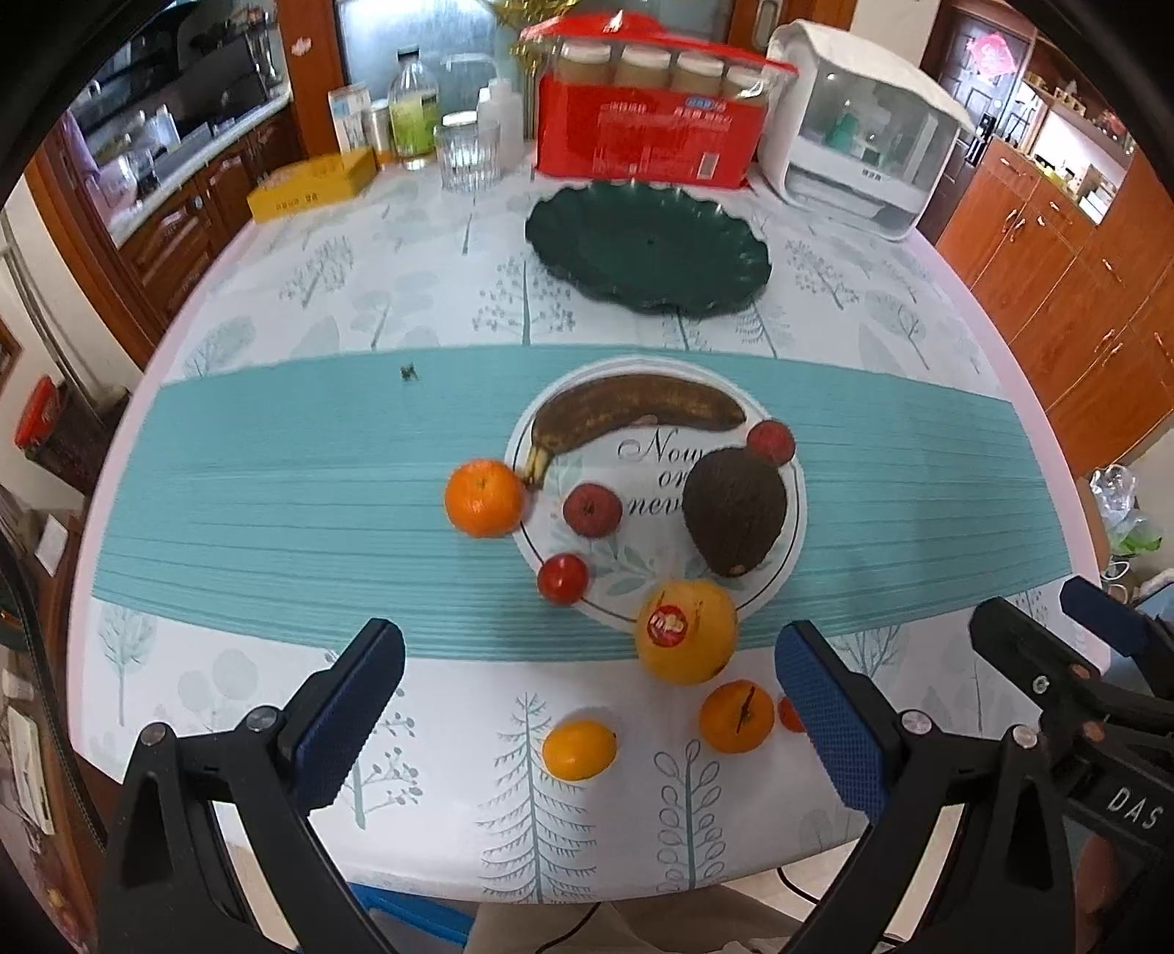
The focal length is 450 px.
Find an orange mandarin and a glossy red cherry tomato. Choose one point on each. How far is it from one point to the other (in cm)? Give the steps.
Orange mandarin: at (485, 497), depth ≈ 23.8 cm
Glossy red cherry tomato: at (563, 578), depth ≈ 23.3 cm
Difference across the image ≈ 6.0 cm
Depth difference = 23.8 - 23.3 = 0.5 cm
Distance = √(difference across the image² + depth difference²) = √(6.0² + 0.5²) = 6.0 cm
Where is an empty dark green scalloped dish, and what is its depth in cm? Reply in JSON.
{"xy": [650, 246], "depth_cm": 39.6}
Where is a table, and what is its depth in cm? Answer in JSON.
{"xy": [294, 507], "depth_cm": 26.2}
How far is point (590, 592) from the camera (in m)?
0.25
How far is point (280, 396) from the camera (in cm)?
30.2
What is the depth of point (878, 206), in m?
0.45
